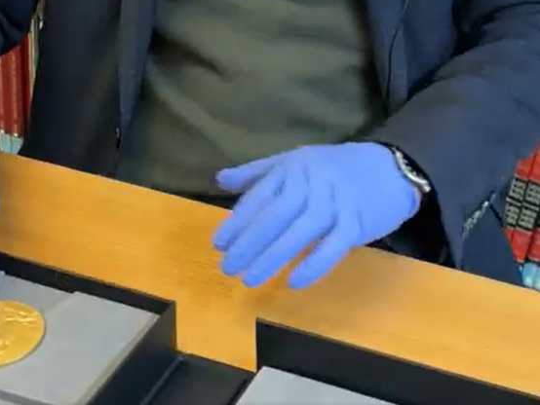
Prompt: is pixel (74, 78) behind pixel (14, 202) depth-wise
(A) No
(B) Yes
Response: B

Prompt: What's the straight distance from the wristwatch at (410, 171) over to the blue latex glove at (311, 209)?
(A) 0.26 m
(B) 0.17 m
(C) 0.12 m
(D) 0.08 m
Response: C

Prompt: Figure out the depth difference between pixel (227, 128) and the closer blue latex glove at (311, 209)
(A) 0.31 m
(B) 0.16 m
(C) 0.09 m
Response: A

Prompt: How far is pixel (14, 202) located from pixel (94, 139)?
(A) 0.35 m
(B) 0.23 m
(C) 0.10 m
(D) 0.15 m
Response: B

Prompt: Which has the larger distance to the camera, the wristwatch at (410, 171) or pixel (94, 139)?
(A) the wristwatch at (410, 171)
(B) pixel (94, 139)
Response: B

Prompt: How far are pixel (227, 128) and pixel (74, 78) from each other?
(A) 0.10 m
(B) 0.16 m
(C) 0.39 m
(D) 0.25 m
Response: B

